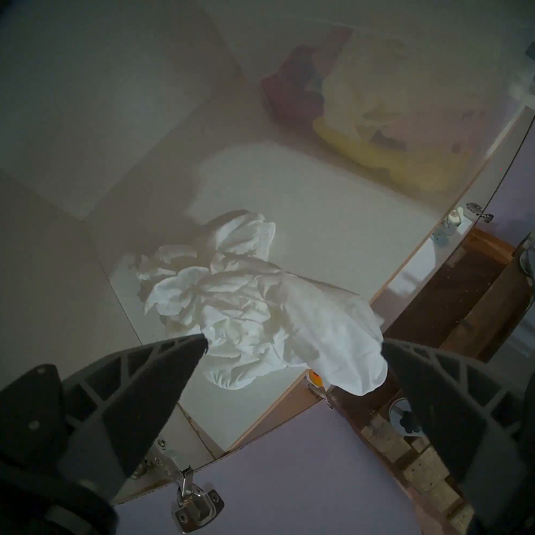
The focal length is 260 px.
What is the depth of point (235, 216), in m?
0.377
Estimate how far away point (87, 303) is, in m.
0.322
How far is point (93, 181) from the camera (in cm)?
46.3
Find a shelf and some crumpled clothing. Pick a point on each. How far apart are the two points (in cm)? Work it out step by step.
Shelf: pixel (324, 224), depth: about 33.5 cm
Crumpled clothing: pixel (249, 310), depth: about 26.0 cm
Difference across the image: about 12.8 cm
Depth difference = 33.5 - 26.0 = 7.5 cm
Total distance = sqrt(difference across the image^2 + depth difference^2) = sqrt(12.8^2 + 7.5^2) = 14.8 cm
